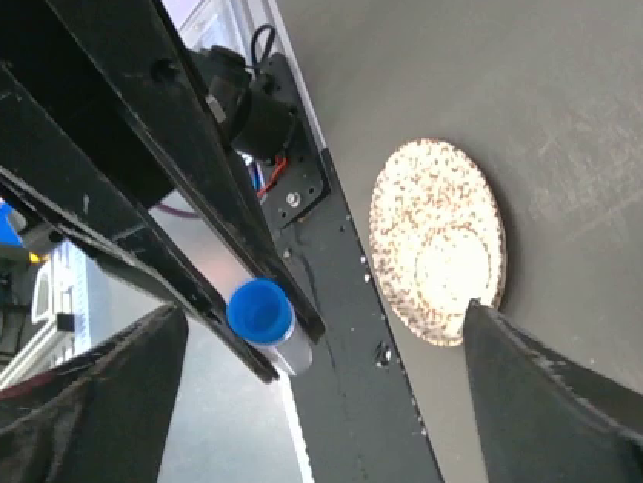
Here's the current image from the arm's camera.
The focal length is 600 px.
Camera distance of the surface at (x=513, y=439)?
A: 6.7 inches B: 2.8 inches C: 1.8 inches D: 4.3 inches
D
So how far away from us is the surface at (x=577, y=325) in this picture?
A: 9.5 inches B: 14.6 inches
B
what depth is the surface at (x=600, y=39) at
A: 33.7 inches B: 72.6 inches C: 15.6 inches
C
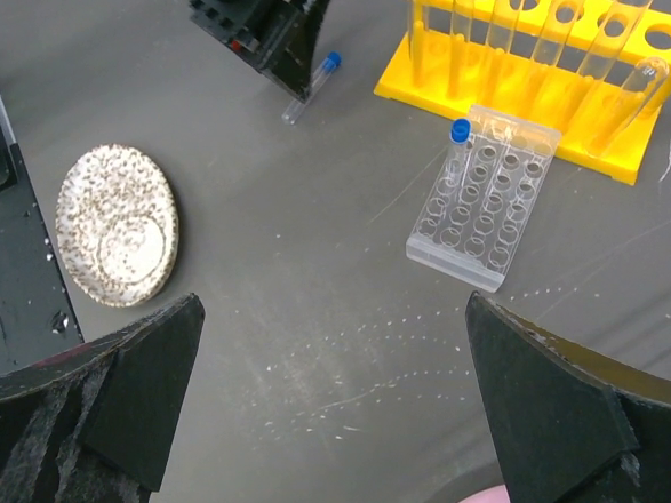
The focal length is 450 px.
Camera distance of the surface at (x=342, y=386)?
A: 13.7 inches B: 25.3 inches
A
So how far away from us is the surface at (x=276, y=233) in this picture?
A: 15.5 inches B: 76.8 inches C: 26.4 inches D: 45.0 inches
A
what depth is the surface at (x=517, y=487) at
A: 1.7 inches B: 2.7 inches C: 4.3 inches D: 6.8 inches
C
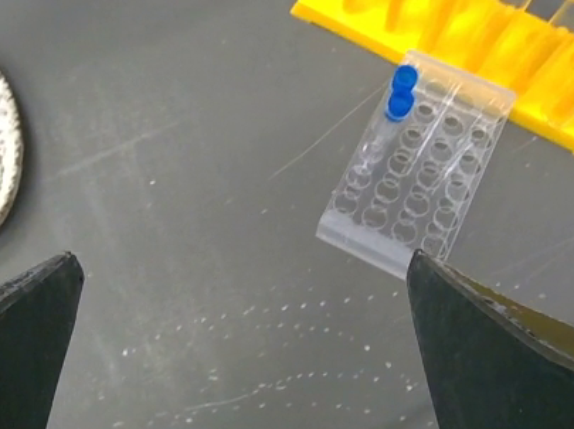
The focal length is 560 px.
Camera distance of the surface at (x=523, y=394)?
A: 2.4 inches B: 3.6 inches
B
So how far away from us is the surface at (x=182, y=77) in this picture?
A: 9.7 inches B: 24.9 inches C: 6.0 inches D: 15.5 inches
D
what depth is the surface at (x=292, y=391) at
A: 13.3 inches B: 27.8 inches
A
